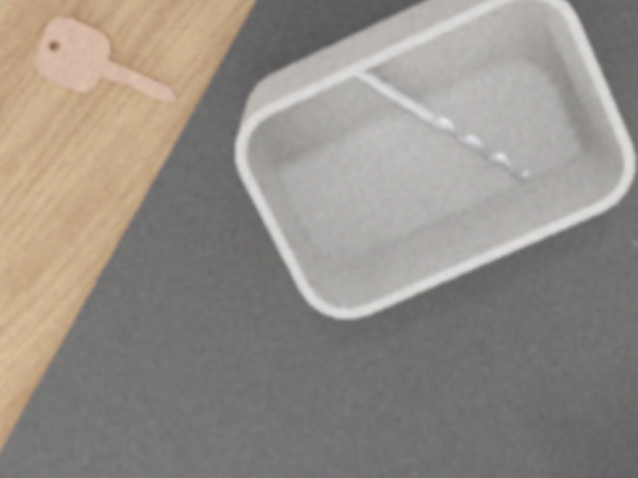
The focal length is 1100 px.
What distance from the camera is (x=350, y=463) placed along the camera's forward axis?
17.21 inches

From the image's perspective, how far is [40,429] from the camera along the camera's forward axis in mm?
432

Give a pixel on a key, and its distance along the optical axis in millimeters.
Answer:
(90, 59), 383 millimeters

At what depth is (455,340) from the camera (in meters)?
0.42

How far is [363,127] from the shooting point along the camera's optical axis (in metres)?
0.39

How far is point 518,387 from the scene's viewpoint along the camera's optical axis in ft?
1.40

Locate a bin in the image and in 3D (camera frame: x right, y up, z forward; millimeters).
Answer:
(416, 182), at (35, 20, 396)
